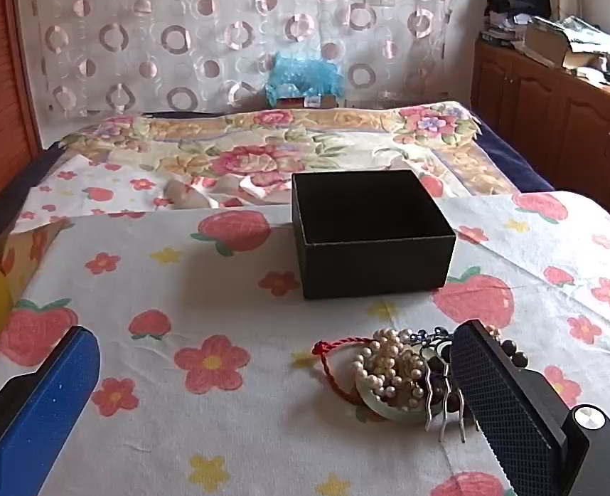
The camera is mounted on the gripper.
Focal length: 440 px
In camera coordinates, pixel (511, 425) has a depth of 3 in.
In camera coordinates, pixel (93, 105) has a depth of 78 in.
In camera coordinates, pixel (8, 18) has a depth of 36 in.
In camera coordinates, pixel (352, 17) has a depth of 76 in.
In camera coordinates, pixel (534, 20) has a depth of 61 in.
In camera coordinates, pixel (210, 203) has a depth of 37 in.
